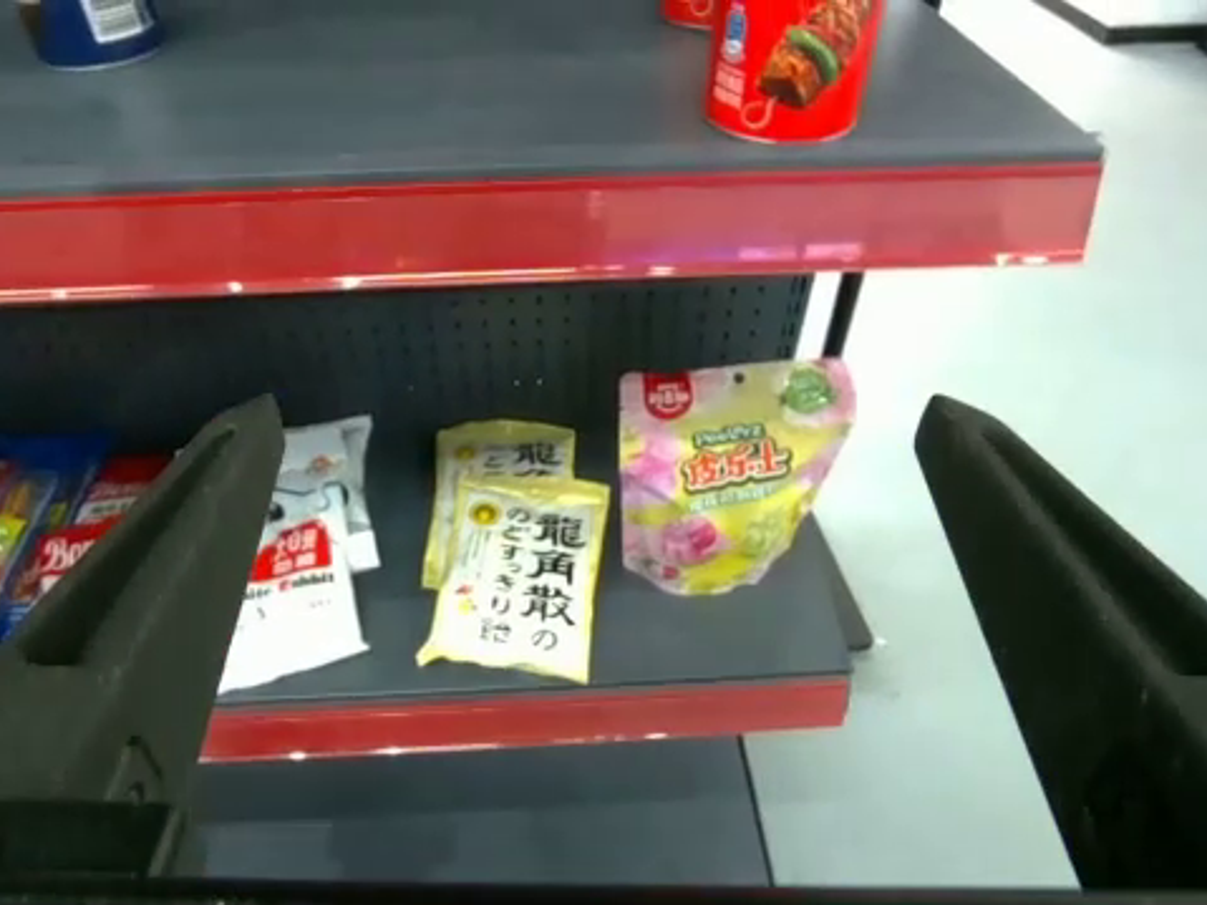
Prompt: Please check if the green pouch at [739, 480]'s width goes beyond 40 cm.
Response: No

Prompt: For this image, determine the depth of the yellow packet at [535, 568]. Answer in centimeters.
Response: 67.7

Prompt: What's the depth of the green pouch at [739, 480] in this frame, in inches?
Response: 24.5

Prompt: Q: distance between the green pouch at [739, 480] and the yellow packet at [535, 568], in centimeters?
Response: 17.8

